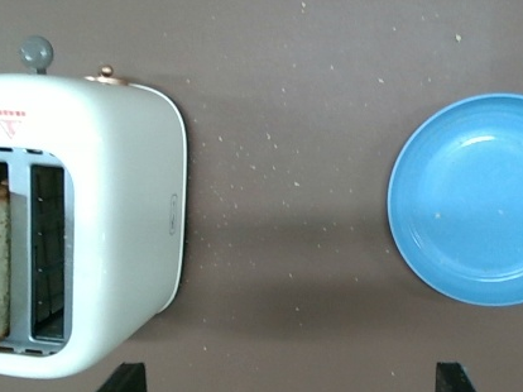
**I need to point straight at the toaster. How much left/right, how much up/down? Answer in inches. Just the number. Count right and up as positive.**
[-5.6, 0.9]

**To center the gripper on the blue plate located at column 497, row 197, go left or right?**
right

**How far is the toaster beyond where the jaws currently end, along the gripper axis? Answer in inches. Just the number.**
7.1

